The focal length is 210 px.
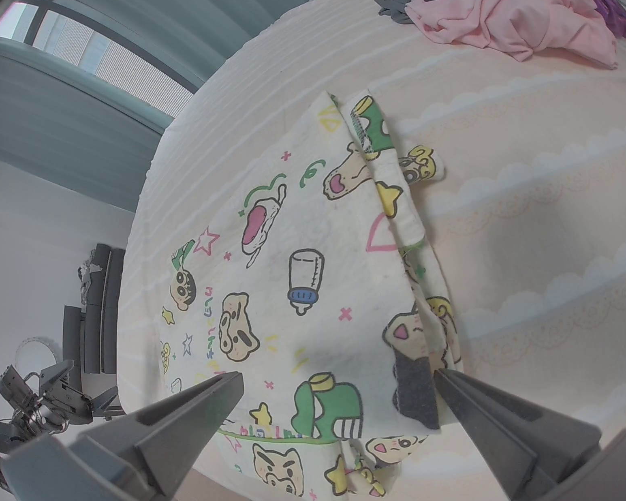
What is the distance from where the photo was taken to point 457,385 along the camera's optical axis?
2.35 inches

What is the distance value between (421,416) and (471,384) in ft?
0.083

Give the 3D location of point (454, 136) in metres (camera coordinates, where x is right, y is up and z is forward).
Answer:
(0.100, 0.085, 0.123)

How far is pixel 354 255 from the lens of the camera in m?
0.101

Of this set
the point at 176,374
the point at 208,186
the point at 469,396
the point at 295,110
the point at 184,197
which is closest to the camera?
the point at 469,396

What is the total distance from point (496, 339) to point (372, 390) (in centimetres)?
7.3

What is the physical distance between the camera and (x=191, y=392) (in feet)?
0.199

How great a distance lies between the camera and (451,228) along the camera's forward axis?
0.364ft

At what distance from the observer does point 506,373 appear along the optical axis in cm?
7.1

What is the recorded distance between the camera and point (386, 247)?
0.308 feet

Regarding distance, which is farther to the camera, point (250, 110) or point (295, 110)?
point (250, 110)

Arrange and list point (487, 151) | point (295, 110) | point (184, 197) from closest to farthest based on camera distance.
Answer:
point (487, 151) → point (295, 110) → point (184, 197)

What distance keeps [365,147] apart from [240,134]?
0.900ft

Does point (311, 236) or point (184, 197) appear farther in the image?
point (184, 197)

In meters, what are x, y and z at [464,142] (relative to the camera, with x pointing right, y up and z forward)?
(0.104, 0.079, 0.118)

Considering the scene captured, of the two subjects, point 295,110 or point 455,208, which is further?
point 295,110

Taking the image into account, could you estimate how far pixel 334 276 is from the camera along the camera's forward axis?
105 mm

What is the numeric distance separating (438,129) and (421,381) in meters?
0.166

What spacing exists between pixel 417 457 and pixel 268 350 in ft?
0.365

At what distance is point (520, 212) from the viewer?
0.089 metres

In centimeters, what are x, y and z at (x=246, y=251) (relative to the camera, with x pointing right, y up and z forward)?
(-4.7, 0.0, 14.7)

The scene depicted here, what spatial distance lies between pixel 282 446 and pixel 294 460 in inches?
0.47

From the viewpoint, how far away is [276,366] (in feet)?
0.364
